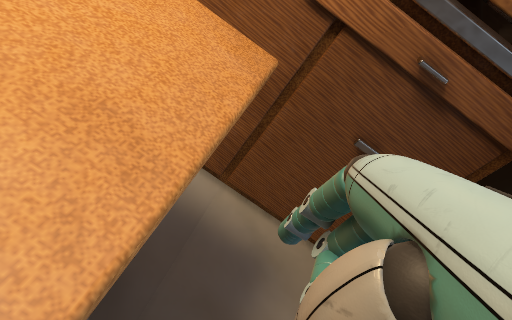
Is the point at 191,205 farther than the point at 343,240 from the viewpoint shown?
Yes

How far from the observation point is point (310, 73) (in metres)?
1.253

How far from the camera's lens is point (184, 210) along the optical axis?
1.554 m

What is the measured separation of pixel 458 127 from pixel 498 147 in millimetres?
166

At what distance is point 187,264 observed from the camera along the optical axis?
1395 mm

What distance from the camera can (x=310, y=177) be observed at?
1542 millimetres

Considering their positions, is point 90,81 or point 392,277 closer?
point 392,277

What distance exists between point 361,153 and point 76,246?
4.190ft

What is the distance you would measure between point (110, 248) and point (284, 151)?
4.126 feet

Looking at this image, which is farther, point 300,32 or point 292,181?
point 292,181

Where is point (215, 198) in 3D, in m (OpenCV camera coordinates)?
(-0.218, 0.207, 1.702)

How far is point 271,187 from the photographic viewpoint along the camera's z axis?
5.440 ft

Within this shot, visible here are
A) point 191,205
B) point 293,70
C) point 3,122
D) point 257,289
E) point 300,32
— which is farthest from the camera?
point 191,205

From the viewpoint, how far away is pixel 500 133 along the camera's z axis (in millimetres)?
1129

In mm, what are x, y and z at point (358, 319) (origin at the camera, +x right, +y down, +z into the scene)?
(26, 40, 80)

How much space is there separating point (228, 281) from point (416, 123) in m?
1.046

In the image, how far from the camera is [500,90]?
1.057 m

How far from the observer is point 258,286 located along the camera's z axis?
1.504 m

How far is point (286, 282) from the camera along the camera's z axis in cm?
159.7

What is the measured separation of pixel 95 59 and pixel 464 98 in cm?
116.4

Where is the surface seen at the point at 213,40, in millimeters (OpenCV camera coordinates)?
(-82, -230, 609)

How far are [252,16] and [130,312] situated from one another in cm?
119.5

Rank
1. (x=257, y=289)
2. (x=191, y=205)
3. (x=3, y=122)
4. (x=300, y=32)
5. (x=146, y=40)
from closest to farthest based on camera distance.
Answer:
1. (x=3, y=122)
2. (x=146, y=40)
3. (x=300, y=32)
4. (x=257, y=289)
5. (x=191, y=205)
